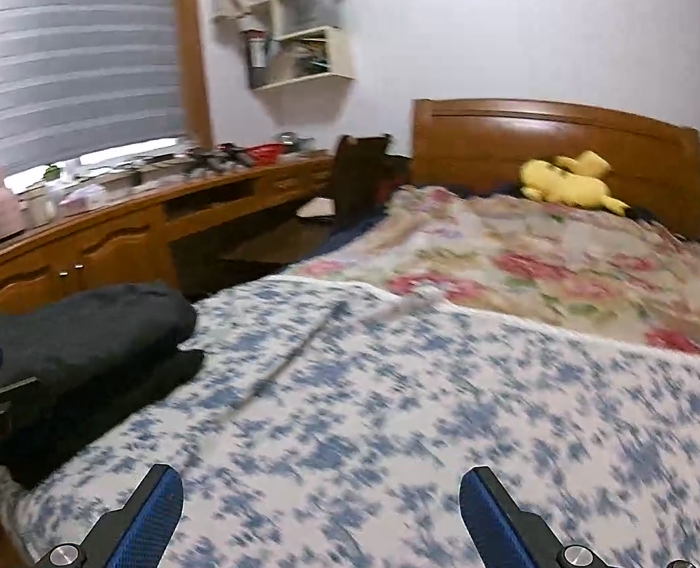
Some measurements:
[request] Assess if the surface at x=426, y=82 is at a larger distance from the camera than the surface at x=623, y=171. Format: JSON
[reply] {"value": true}
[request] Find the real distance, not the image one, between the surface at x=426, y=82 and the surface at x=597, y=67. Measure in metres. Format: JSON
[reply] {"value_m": 0.83}
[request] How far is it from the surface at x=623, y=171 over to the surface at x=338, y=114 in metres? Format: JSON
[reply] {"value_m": 1.43}
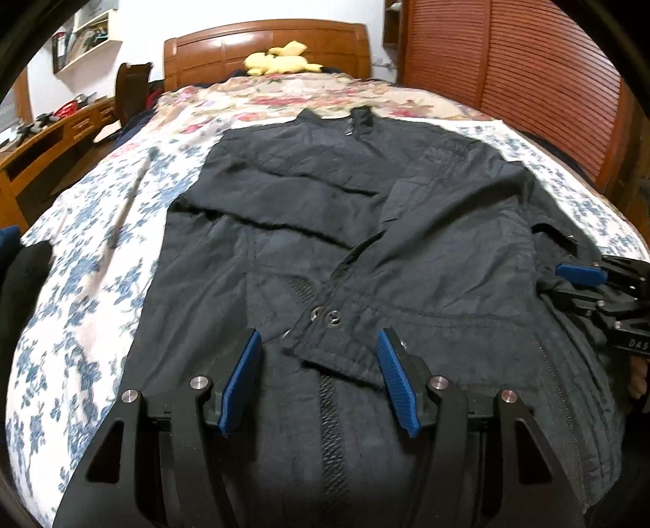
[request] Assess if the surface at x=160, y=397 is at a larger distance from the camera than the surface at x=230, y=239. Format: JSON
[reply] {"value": false}
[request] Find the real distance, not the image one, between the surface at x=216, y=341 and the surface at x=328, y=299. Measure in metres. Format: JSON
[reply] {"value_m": 0.07}
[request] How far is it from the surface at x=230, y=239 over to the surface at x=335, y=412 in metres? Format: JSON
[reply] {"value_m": 0.15}
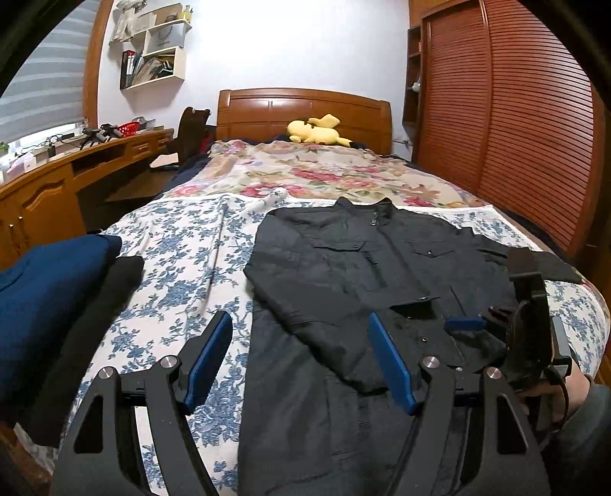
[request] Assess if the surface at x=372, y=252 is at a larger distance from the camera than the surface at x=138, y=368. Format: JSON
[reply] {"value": true}
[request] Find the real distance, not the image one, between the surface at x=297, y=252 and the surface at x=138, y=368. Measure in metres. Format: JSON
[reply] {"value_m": 0.29}
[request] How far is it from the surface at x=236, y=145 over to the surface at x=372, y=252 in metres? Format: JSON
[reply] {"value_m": 1.32}
